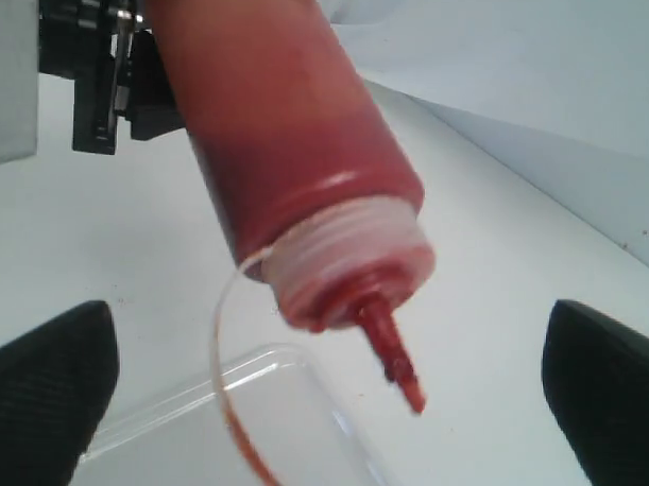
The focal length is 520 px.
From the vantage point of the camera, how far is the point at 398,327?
462 mm

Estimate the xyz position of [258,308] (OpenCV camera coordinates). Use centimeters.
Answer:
(-5.9, 5.9, 47.5)

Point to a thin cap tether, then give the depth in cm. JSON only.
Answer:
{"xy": [215, 346], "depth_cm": 44.5}

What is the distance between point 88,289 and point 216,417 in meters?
0.190

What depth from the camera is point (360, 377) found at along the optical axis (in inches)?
16.67

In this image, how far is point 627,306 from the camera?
0.483 meters

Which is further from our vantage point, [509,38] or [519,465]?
[509,38]

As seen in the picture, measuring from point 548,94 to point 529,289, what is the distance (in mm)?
178

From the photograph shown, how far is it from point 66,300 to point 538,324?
422 mm

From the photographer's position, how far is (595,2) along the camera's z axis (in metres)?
0.400

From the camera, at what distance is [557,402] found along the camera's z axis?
11.6 cm

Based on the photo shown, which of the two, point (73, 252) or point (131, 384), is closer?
point (131, 384)

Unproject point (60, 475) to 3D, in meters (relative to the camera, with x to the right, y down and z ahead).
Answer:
(-0.049, 0.044, 0.101)

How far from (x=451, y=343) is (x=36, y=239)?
1.388 feet

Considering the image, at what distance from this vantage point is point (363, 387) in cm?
41.7

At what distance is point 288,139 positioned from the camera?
0.422ft

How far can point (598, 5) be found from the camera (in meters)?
0.397
